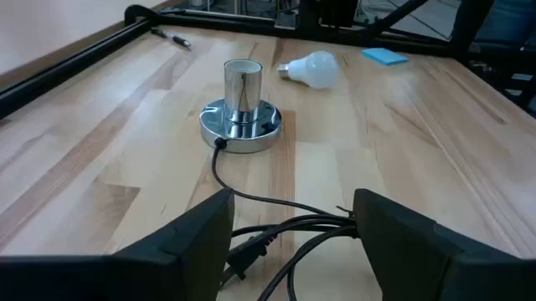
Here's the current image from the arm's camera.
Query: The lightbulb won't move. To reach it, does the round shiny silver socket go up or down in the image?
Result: up
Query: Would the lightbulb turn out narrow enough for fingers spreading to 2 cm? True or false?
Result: false
